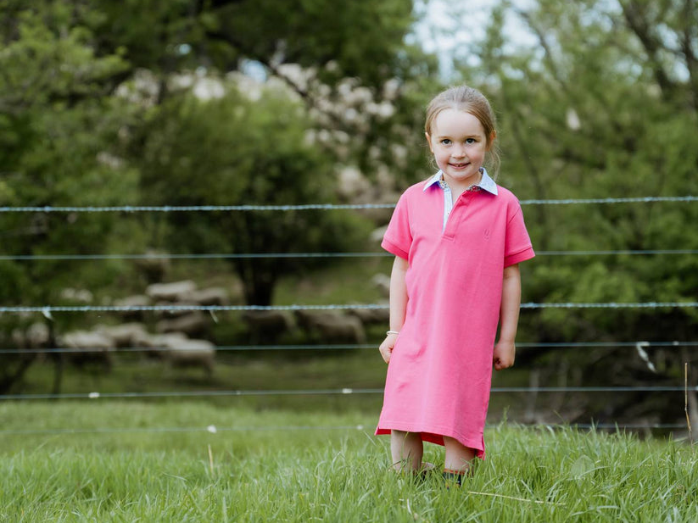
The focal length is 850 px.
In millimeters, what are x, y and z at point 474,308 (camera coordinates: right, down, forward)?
(370, 140, 2492)

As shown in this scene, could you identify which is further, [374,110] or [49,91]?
[374,110]

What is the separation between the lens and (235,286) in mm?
19641

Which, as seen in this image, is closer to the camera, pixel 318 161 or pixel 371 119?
pixel 371 119

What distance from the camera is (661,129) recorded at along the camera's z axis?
8.91 metres

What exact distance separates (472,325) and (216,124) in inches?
495

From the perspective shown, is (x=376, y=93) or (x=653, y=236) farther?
(x=376, y=93)

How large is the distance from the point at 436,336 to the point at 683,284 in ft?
23.7

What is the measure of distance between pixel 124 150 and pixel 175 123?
1175 mm

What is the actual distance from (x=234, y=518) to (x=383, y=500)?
0.41 m

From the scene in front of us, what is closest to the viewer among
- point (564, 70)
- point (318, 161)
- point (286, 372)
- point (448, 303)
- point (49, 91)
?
point (448, 303)

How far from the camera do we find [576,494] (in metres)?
2.43

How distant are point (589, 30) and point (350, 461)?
25.4ft

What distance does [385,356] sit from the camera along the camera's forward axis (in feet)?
8.74

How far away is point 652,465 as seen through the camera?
8.76 feet

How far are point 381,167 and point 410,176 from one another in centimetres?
178

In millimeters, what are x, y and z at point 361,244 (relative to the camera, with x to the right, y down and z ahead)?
(298, -396, 19779)

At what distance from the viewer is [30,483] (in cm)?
315

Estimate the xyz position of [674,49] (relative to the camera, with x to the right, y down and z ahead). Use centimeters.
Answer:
(362, -236, 935)

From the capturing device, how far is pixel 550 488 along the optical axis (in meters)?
2.48

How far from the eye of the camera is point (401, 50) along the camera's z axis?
10.5m

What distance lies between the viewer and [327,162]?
1484cm

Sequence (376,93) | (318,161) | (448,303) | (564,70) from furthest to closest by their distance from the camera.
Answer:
1. (318,161)
2. (376,93)
3. (564,70)
4. (448,303)
